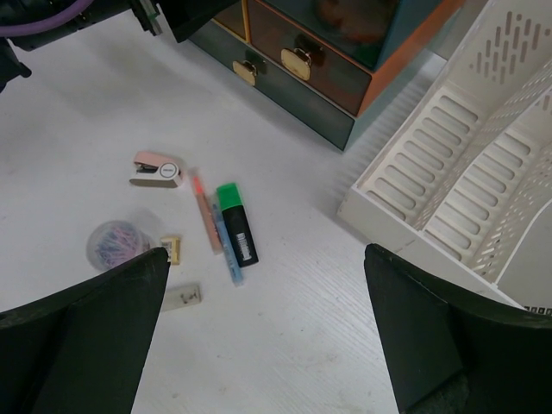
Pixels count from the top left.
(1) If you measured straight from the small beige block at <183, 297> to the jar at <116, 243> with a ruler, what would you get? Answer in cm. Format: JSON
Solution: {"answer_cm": 9.5}
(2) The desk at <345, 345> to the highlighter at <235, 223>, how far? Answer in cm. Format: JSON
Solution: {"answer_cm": 18.8}
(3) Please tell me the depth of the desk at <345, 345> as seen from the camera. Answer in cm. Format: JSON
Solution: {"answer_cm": 38.0}
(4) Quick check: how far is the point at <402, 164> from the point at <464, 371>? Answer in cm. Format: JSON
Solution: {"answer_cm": 41.0}
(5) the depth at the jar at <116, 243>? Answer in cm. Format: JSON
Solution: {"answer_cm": 37.5}
